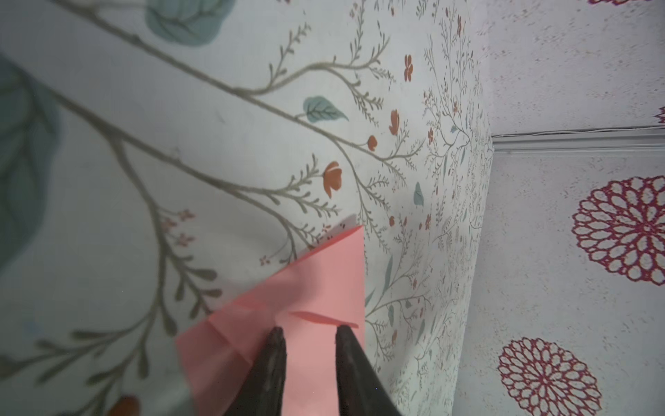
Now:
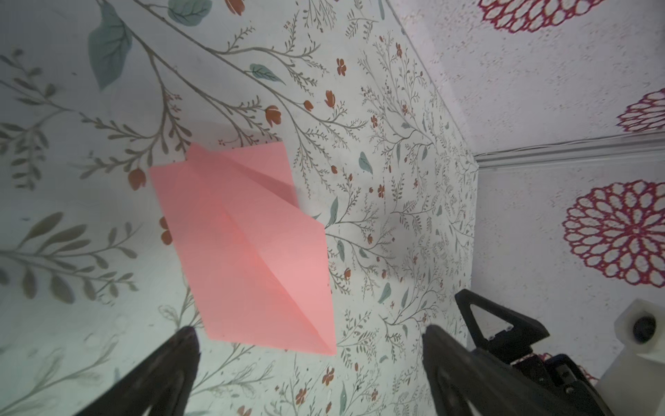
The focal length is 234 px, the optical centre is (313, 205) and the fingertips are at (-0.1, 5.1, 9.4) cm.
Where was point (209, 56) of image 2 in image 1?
[240, 104]
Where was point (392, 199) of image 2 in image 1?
[435, 225]
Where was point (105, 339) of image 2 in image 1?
out of view
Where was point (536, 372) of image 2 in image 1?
out of view
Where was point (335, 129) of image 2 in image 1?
[396, 165]
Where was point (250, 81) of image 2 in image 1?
[304, 131]
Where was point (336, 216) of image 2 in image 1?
[390, 279]
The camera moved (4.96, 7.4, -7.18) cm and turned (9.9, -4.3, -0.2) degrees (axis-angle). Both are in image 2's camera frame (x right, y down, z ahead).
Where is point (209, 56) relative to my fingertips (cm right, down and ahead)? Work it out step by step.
Same point in image 1: (240, 104)
Lens distortion: small
Without the rotation = (240, 104) rotated by (-9.9, 4.3, 0.2) degrees = (263, 150)
Shift in y = 150 − 56 = 94 px
Pixels from centre = 150 − 205 = -55 px
Depth = (focal length × move down − pixels from centre × move ahead) / shift = (234 × 7.4 − (-55) × (-7.18)) / 94 = (1731.6 − 394.9) / 94 = 1336.7 / 94 = 14.2 cm
Right of the camera ≈ -6.3 cm
Down from the camera ≈ -8.5 cm
From the fingertips = (right, down, depth) − fingertips = (-6.3, -8.5, 14.2) − (-0.1, 5.1, 9.4) = (-6.2, -13.6, 4.8) cm
Would the fingertips close on that exact spot? no
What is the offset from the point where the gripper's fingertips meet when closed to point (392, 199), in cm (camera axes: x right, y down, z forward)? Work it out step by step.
Same point in image 1: (435, 225)
Lens distortion: small
Without the rotation = (435, 225) rotated by (-9.9, 4.3, 0.2) degrees = (463, 269)
Shift in x = 463 − 392 = 71 px
Pixels from centre = 463 − 313 = 150 px
Depth = (focal length × move right − pixels from centre × move ahead) / shift = (234 × 4.96 − 150 × (-7.18)) / 71 = (1160.64 − (-1077)) / 71 = 2237.64 / 71 = 31.5 cm
Right of the camera ≈ 10.8 cm
Down from the camera ≈ -0.8 cm
From the fingertips = (right, down, depth) − fingertips = (10.8, -0.8, 31.5) − (-0.1, 5.1, 9.4) = (10.9, -5.9, 22.1) cm
Would the fingertips close on that exact spot? no
